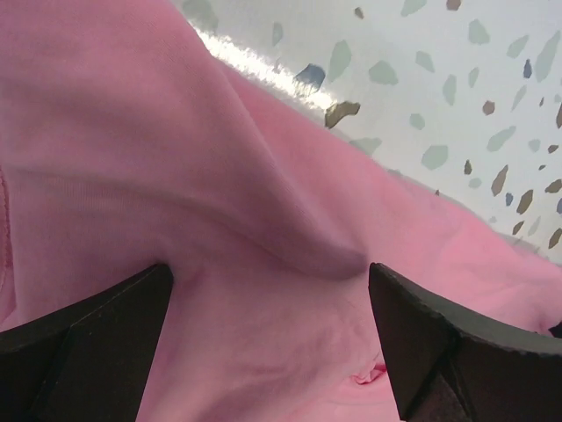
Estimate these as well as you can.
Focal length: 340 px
**Question:** Give the along-axis distance from the fingertip plane to the pink cloth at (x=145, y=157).
**Answer:** 1.6 cm.

**Question:** Which way must you shift to be aligned with the pink cloth: left or right?
**Answer:** Left.

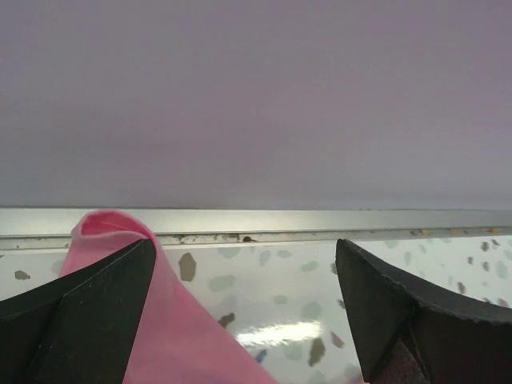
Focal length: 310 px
**Question:** Which way must you shift to be aligned with the pink cloth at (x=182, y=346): left or right?
**Answer:** Left.

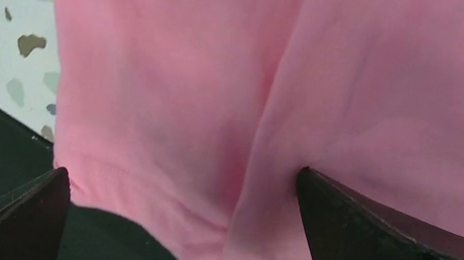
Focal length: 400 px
**Question:** Which way must you shift to be aligned with the pink cloth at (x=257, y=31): left or right?
**Answer:** Right.

